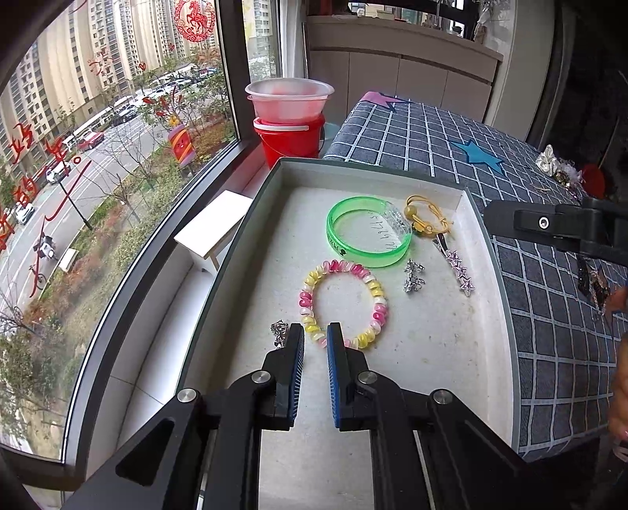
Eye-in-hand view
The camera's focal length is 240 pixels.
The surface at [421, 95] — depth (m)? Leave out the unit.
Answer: 1.049
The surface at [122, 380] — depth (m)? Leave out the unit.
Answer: 0.541
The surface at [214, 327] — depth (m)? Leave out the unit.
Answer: 0.145
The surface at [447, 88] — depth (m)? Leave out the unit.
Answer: 0.951
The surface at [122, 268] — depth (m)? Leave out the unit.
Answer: 0.609
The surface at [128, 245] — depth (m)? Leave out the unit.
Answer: 0.621
